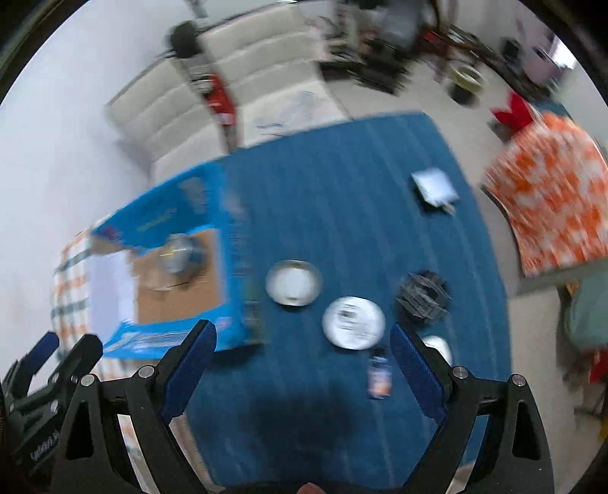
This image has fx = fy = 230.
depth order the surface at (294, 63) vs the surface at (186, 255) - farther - the surface at (294, 63)
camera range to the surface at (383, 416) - 280 millimetres
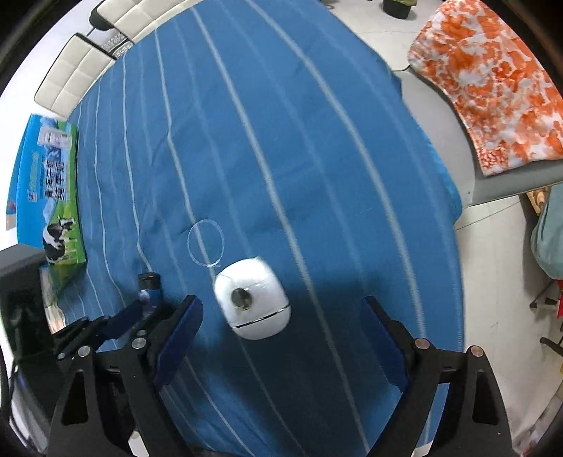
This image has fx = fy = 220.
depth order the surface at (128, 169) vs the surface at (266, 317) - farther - the surface at (128, 169)
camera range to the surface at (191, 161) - 170 millimetres
